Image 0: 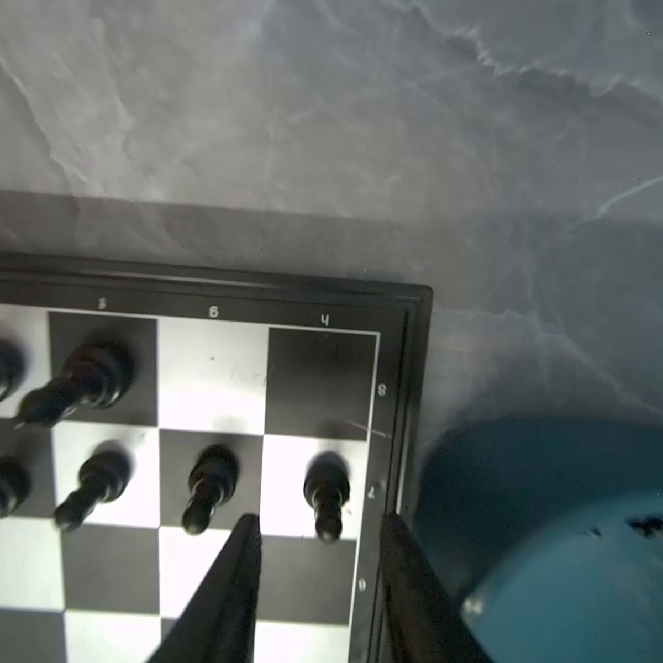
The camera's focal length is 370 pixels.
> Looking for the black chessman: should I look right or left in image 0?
Left
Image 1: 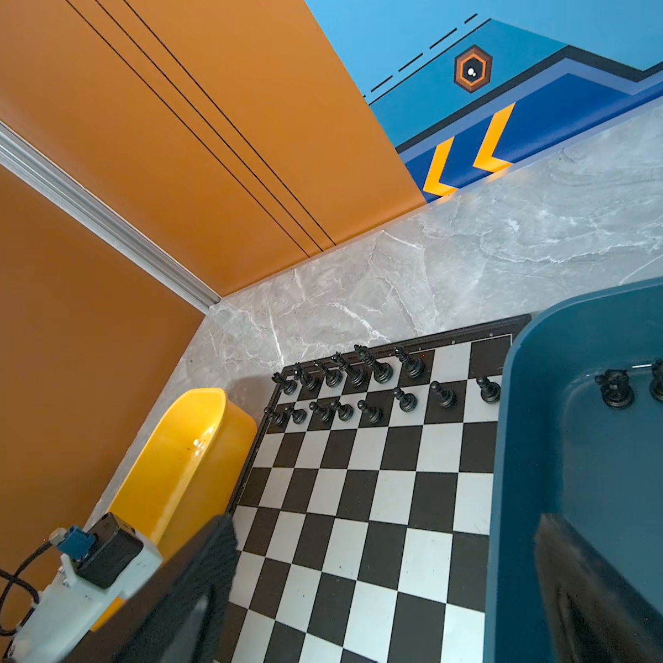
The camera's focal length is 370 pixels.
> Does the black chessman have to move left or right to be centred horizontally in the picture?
Left
